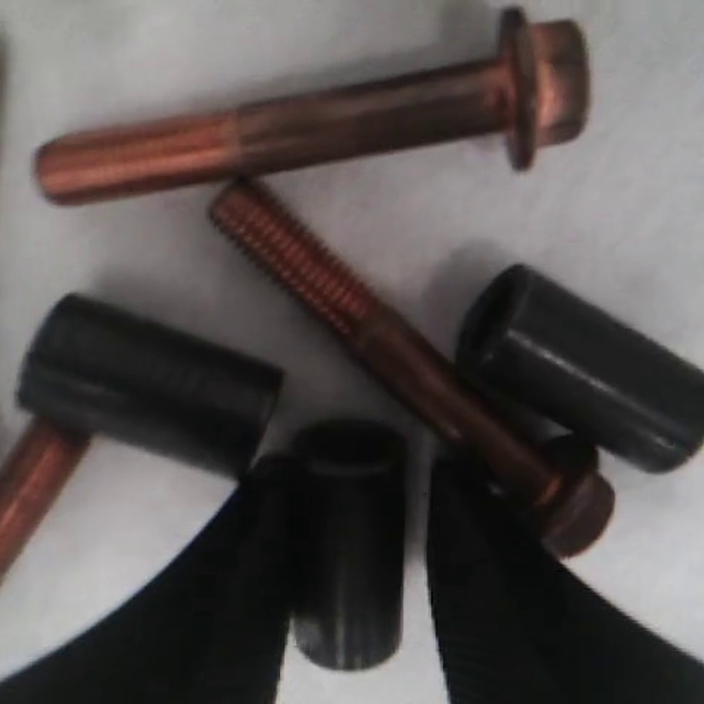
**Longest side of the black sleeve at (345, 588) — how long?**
roughly 3.6 cm

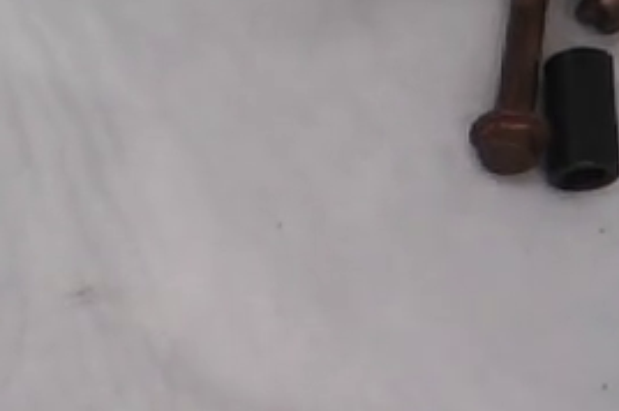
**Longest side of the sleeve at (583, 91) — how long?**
roughly 3.8 cm

